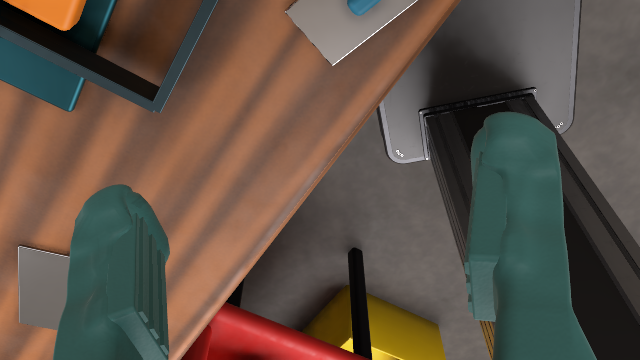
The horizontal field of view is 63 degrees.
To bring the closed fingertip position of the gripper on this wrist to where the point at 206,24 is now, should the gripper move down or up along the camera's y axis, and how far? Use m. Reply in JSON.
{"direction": "up", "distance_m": 0.104}

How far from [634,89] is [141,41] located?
4.453ft

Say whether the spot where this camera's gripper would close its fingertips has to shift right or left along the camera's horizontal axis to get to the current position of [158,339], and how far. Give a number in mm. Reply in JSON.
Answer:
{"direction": "left", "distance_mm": 28}

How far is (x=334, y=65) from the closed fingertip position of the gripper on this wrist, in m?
0.253

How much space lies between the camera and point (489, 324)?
2.247ft

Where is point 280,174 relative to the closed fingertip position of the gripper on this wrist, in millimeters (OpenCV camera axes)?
(-29, -6, 294)

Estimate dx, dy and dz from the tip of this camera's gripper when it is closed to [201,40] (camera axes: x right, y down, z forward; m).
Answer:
(-0.077, -0.095, 0.229)

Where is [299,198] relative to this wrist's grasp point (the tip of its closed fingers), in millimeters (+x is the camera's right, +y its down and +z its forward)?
(-15, 14, 310)

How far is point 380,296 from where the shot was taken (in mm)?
1800

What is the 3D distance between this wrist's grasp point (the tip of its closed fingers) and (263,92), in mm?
262

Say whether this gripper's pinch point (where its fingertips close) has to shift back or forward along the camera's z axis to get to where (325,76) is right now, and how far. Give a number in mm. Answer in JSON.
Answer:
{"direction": "forward", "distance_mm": 244}

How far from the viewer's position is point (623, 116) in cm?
138.6

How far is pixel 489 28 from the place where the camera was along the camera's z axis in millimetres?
995

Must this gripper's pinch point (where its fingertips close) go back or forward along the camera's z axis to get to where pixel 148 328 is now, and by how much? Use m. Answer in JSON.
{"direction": "back", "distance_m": 0.027}

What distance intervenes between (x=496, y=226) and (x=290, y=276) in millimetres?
1689

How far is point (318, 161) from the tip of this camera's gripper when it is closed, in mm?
287

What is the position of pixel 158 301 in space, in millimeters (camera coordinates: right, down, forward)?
(-33, 25, 108)

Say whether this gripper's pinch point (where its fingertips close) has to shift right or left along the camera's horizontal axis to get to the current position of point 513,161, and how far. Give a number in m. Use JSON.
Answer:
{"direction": "right", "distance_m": 0.039}

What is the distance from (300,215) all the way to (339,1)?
1.275 metres

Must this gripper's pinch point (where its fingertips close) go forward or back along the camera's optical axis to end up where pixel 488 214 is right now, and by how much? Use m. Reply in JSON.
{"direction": "back", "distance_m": 0.032}
